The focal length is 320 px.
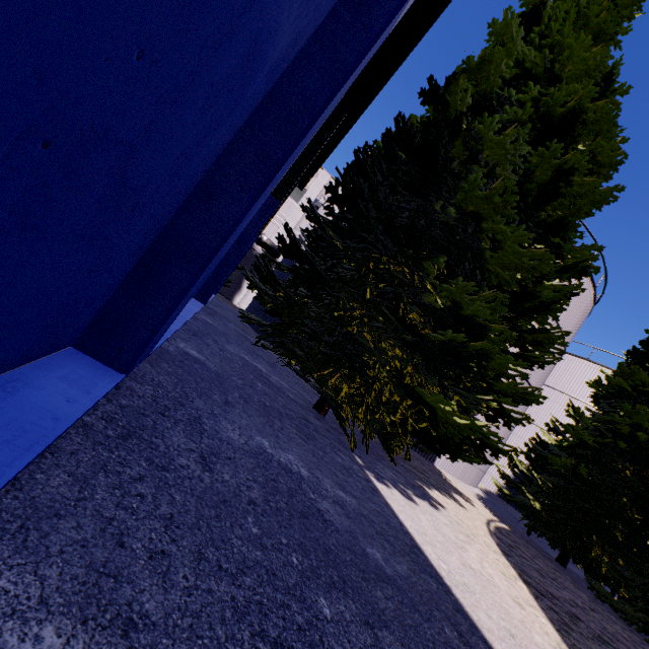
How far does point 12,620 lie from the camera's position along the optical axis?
1.07 meters

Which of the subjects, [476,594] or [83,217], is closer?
[83,217]

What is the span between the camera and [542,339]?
982 centimetres

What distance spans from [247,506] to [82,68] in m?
2.66

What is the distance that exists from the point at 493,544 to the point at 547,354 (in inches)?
193

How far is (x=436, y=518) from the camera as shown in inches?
233

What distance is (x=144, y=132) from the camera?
1.61 metres

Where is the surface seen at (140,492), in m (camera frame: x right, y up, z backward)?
(-1.09, -0.99, -1.92)

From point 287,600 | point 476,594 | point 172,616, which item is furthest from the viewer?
point 476,594

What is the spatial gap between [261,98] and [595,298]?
21119 millimetres

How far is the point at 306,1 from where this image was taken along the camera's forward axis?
2410 mm

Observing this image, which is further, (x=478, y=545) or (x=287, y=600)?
(x=478, y=545)

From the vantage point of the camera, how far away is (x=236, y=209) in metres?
3.12

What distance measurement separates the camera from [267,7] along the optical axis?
1903 mm

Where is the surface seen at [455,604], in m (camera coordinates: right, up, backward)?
(1.32, -2.82, -3.26)

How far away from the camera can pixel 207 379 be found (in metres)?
4.66

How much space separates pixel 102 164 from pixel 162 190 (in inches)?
35.7

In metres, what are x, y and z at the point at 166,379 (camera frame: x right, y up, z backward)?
(-1.80, -0.63, -3.71)

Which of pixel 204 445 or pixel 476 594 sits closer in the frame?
pixel 204 445

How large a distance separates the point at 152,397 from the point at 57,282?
5.19 ft

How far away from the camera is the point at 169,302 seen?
10.0 ft

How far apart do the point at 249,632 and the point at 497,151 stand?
7.48m

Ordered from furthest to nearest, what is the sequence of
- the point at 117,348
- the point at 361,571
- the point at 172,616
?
the point at 117,348 → the point at 361,571 → the point at 172,616
